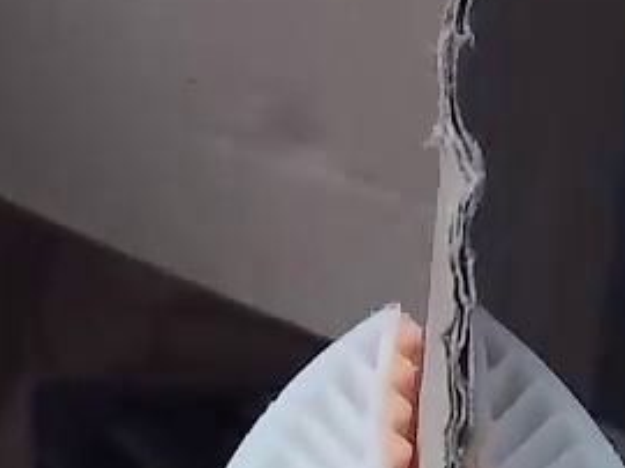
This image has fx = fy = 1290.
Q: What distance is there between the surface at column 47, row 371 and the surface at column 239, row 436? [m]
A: 0.068 m
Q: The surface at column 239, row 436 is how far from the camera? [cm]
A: 28.9 cm
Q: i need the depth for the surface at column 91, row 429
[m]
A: 0.298 m
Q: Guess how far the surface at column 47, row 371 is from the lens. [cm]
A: 33.0 cm
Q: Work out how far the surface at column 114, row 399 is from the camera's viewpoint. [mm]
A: 298 mm
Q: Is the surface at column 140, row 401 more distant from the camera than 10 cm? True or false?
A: true
